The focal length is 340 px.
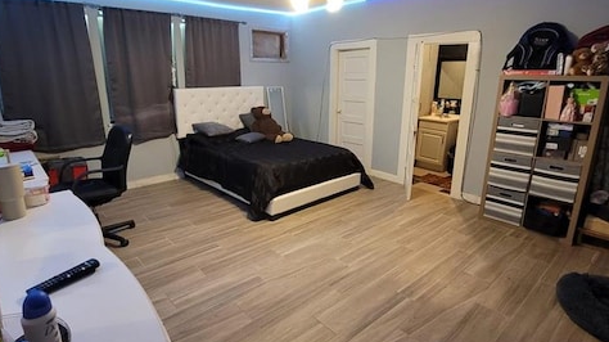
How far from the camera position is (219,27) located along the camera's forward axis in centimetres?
456

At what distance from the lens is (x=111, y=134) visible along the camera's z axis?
3.04 meters

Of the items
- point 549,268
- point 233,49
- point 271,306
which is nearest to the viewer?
point 271,306

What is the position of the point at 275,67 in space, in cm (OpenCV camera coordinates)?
(-48, -168, 546)

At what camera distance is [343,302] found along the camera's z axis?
2.28m

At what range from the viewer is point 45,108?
11.4 ft

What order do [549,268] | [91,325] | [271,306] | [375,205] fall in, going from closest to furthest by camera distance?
[91,325], [271,306], [549,268], [375,205]

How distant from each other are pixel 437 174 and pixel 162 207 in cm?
376

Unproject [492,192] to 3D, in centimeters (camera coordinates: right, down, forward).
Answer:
(182, 20, 343)

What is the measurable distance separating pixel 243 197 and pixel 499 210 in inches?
99.6

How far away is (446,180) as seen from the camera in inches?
190

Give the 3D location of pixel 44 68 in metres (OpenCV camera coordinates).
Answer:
(-2.68, -1.05, 3.39)

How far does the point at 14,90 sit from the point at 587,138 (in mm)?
5235

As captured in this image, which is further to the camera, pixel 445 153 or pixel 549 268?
pixel 445 153

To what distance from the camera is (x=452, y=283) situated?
2512mm

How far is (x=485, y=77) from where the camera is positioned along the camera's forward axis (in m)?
3.61

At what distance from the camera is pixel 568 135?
2930 mm

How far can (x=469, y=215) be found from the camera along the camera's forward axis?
12.0 ft

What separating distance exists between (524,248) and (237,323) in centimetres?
245

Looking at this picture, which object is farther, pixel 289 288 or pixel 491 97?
pixel 491 97

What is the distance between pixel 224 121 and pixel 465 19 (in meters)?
3.22

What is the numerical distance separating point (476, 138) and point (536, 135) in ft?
2.47
